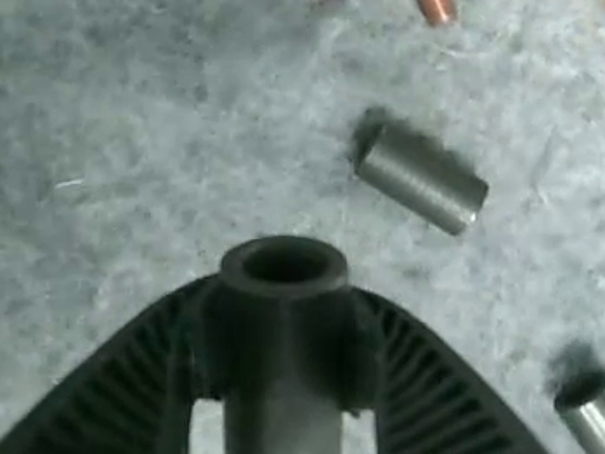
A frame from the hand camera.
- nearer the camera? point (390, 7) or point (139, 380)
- The nearer one is point (139, 380).
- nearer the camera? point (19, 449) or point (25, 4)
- The nearer one is point (19, 449).
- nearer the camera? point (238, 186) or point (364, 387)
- The nearer one is point (364, 387).
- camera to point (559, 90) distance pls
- Depth: 23.0 cm.
